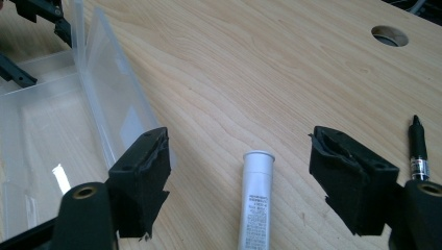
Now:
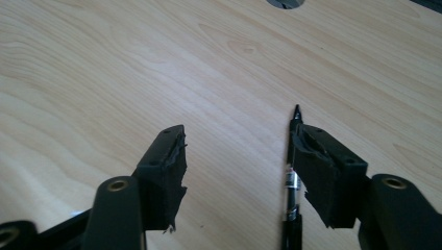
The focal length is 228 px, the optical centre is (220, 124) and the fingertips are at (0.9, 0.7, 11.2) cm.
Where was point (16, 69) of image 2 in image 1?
[184, 54]
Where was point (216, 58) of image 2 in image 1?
[338, 72]
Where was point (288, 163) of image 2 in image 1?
[412, 157]
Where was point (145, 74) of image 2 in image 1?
[281, 73]
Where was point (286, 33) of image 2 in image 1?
[395, 63]
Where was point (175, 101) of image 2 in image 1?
[308, 96]
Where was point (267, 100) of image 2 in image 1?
[385, 109]
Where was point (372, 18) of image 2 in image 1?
out of view
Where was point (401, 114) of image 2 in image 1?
out of view
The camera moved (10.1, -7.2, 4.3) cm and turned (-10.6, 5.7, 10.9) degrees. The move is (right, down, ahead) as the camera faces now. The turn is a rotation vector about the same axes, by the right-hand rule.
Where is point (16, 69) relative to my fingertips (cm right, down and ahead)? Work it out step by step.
Same point in image 1: (184, 54)
Lens distortion: small
Corrected for the turn = (184, 54) rotated by (10.6, -5.7, -10.9) degrees = (138, 14)
Parallax in x = 138 − 16 = 122 px
Pixels from centre = 138 − 220 = -82 px
Depth = (focal length × move right − pixels from centre × move ahead) / parallax = (228 × 10.1 − (-82) × 4.3) / 122 = (2302.8 − (-352.6)) / 122 = 2655.4 / 122 = 21.8 cm
Right of the camera ≈ -19.8 cm
Down from the camera ≈ -5.4 cm
From the fingertips = (right, down, depth) − fingertips = (-19.8, -5.4, 21.8) − (0.9, 0.7, 11.2) = (-20.7, -6.1, 10.6) cm
Would closing now pinch that exact spot? no
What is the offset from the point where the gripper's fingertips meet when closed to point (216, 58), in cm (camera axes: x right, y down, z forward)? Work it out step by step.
Same point in image 1: (338, 72)
Lens distortion: small
Corrected for the turn = (338, 72) rotated by (10.6, -5.7, -10.9) degrees = (302, 8)
Parallax in x = 302 − 216 = 86 px
Pixels from centre = 302 − 220 = 82 px
Depth = (focal length × move right − pixels from centre × move ahead) / parallax = (228 × 10.1 − 82 × 4.3) / 86 = (2302.8 − 352.6) / 86 = 1950.2 / 86 = 22.7 cm
Right of the camera = (x − centre x) × depth / focal length = (216 − 220) × 22.7 / 228 = -0.4 cm
Down from the camera = (y − centre y) × depth / focal length = (58 − 124) × 22.7 / 228 = -6.6 cm
From the fingertips = (right, down, depth) − fingertips = (-0.4, -6.6, 22.7) − (0.9, 0.7, 11.2) = (-1.3, -7.3, 11.5) cm
Would closing now pinch that exact spot? no
